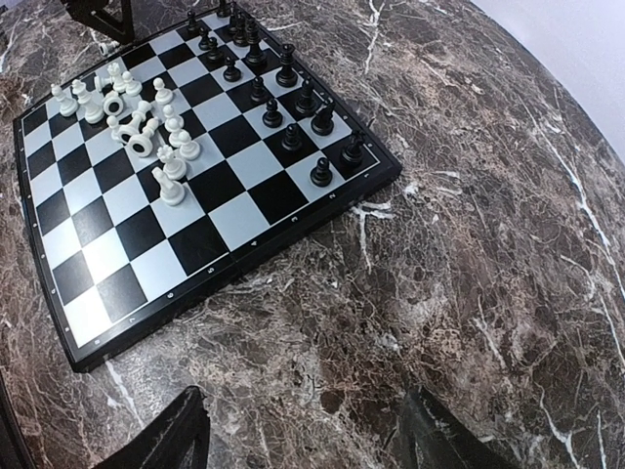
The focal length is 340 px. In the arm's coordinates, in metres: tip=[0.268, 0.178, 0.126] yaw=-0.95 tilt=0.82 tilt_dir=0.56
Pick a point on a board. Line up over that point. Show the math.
Board: at (124, 259)
Where the gripper would land: (293, 381)
Gap right in the picture ≈ -0.118 m
Gap up in the picture ≈ 0.074 m
Picture right, in the arm's axes = (cos(yaw), sin(yaw)) = (cos(-0.95), sin(-0.95)) = (0.582, -0.813)
Picture up, in the arm's axes = (-sin(yaw), cos(yaw)) = (0.813, 0.582)
Move = gap right · picture right + gap up · picture up = -0.118 · (0.582, -0.813) + 0.074 · (0.813, 0.582) = (-0.009, 0.139) m
Goal = tip + move = (0.268, 0.178) + (-0.009, 0.139) = (0.259, 0.317) m
Length of the move = √((-0.009)² + 0.139²) = 0.139 m
Lined up before moving (within 0.02 m)? 0.139 ≥ 0.02, so no
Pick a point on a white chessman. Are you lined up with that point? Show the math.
White chessman: at (172, 191)
Where the gripper would land: (293, 381)
Gap right in the picture ≈ -0.084 m
Gap up in the picture ≈ 0.119 m
Picture right, in the arm's axes = (cos(yaw), sin(yaw)) = (cos(-0.95), sin(-0.95)) = (0.582, -0.813)
Picture up, in the arm's axes = (-sin(yaw), cos(yaw)) = (0.813, 0.582)
Move = gap right · picture right + gap up · picture up = -0.084 · (0.582, -0.813) + 0.119 · (0.813, 0.582) = (0.048, 0.138) m
Goal = tip + move = (0.268, 0.178) + (0.048, 0.138) = (0.316, 0.316) m
Length of the move = √(0.048² + 0.138²) = 0.146 m
Lined up (within 0.02 m)? 0.146 ≥ 0.02, so no
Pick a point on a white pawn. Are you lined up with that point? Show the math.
White pawn: at (189, 147)
Where the gripper would land: (293, 381)
Gap right in the picture ≈ -0.079 m
Gap up in the picture ≈ 0.158 m
Picture right, in the arm's axes = (cos(yaw), sin(yaw)) = (cos(-0.95), sin(-0.95)) = (0.582, -0.813)
Picture up, in the arm's axes = (-sin(yaw), cos(yaw)) = (0.813, 0.582)
Move = gap right · picture right + gap up · picture up = -0.079 · (0.582, -0.813) + 0.158 · (0.813, 0.582) = (0.082, 0.156) m
Goal = tip + move = (0.268, 0.178) + (0.082, 0.156) = (0.350, 0.334) m
Length of the move = √(0.082² + 0.156²) = 0.176 m
Lined up (within 0.02 m)? 0.176 ≥ 0.02, so no
